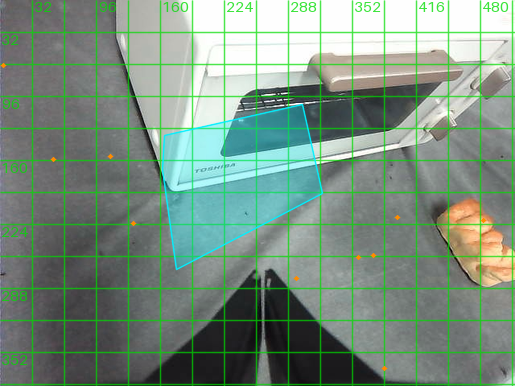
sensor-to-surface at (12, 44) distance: 409 millimeters
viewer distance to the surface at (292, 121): 440 millimeters
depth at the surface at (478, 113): 643 millimeters
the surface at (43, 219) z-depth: 325 millimeters
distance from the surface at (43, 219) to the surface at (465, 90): 445 millimeters
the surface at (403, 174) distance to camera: 503 millimeters
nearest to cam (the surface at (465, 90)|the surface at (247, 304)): the surface at (247, 304)
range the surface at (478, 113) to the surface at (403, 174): 257 millimeters
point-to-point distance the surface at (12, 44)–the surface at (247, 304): 464 millimeters
